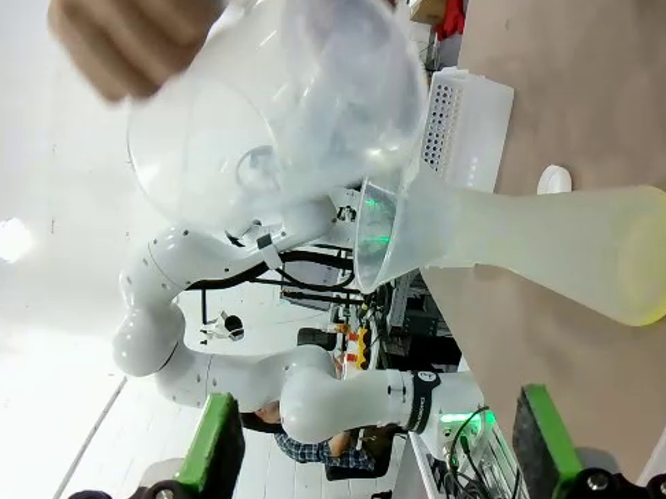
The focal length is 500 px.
- Tell me the distance from the viewpoint to the solutions near x=663, y=261.
- 27 cm
- Determine whether the point at x=55, y=466 is positioned farther from the camera than the point at x=269, y=248.
- yep
- Can you tell me whether the point at x=6, y=413 or the point at x=488, y=165 is closer to the camera?
- the point at x=488, y=165
- Does the point at x=48, y=395 lie farther from the camera than the point at x=91, y=252?
- nope
- What distance separates the point at x=25, y=143 from the camera?
- 409 cm
